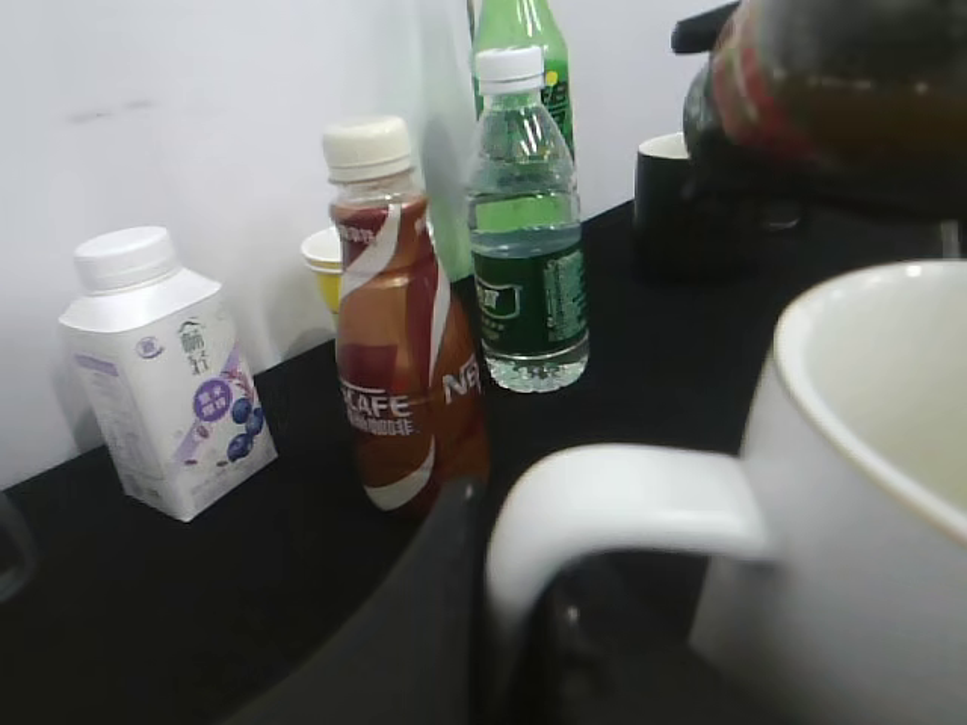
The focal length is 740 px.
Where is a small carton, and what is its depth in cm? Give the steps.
Location: (165, 370)
Endpoints: (105, 234), (220, 497)
Span in pixels = √((220 - 105)² + (497 - 234)²) = 287 px
Real span ≈ 12.7 cm
Depth = focal length · real span / span in pixels = 740 · 12.7 / 287 = 32.7 cm
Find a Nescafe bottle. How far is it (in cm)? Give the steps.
Location: (402, 333)
Endpoints: (337, 325), (462, 308)
Span in pixels = √((462 - 337)² + (325 - 308)²) = 126 px
Real span ≈ 5.0 cm
Depth = focal length · real span / span in pixels = 740 · 5.0 / 126 = 29.4 cm
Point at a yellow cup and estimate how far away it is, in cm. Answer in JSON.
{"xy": [321, 259], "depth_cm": 39.0}
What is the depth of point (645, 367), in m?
0.404
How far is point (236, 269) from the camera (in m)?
0.442
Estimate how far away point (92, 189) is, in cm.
37.9
